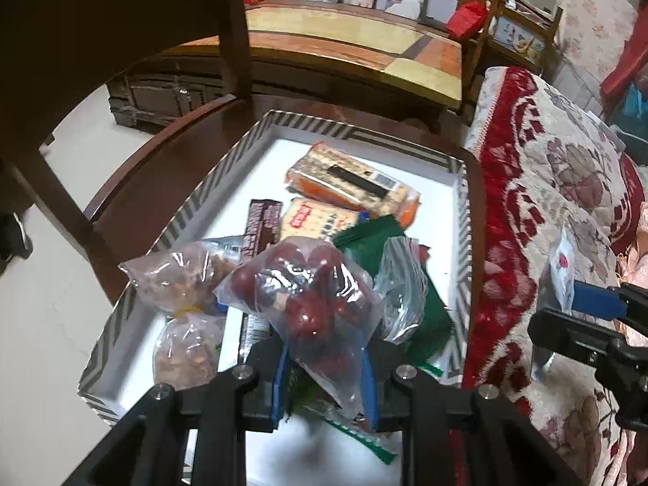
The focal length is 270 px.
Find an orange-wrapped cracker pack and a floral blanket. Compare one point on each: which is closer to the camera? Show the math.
Orange-wrapped cracker pack: pixel (327, 175), depth ≈ 24.3 cm
Floral blanket: pixel (549, 161), depth ≈ 36.5 cm
Depths: 24.3 < 36.5
Closer to the camera: orange-wrapped cracker pack
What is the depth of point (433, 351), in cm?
16.3
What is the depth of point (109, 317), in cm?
13.8
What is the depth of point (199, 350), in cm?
12.2
